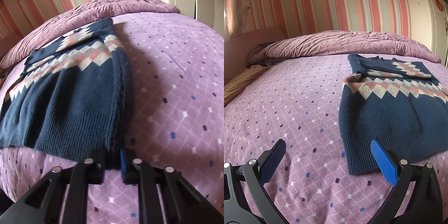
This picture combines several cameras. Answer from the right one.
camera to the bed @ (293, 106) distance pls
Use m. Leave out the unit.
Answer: 0.290
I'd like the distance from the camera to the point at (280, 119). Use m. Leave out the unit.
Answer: 0.257
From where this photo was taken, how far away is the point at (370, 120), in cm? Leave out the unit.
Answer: 21.5
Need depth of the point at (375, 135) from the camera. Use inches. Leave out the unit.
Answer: 7.4
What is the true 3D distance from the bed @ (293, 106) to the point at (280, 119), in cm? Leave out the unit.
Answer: 5.4
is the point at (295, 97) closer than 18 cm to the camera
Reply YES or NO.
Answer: NO
